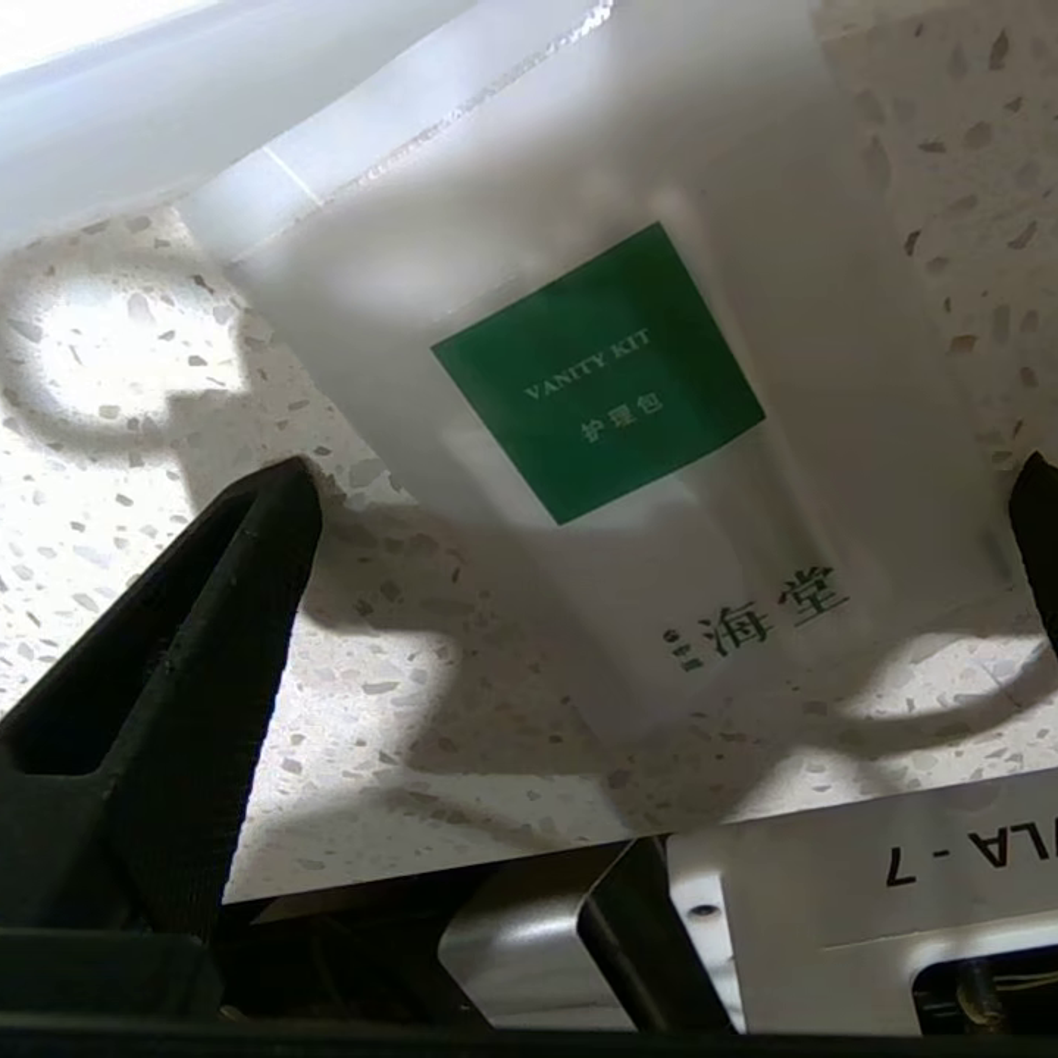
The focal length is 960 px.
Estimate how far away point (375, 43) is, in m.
0.092
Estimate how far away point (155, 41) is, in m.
0.092
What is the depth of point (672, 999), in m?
0.358
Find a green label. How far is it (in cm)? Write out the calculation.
Pixel: (598, 372)
Endpoints: (497, 442), (715, 320)
Size in pixels = √((715 − 497)² + (442 − 320)²) = 250 px
True size ≈ 3.1 cm
Distance from the camera = focal length × true size ÷ size in pixels = 960 × 3.1 ÷ 250 = 11.9 cm
